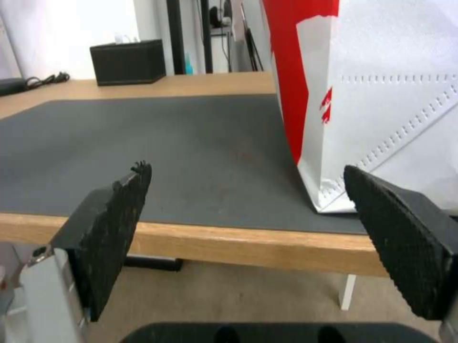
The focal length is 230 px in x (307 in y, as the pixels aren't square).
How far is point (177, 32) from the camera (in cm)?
94.4
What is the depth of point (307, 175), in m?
0.260
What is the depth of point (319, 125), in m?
0.228
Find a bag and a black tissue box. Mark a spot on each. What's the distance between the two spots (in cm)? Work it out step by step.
Bag: pixel (365, 69), depth ≈ 20.2 cm
Black tissue box: pixel (129, 63), depth ≈ 74.9 cm
Offset across the image ≈ 48.7 cm
Depth offset = 74.9 - 20.2 = 54.7 cm
Total distance = √(offset across the image² + depth offset²) = √(48.7² + 54.7²) = 73.2 cm
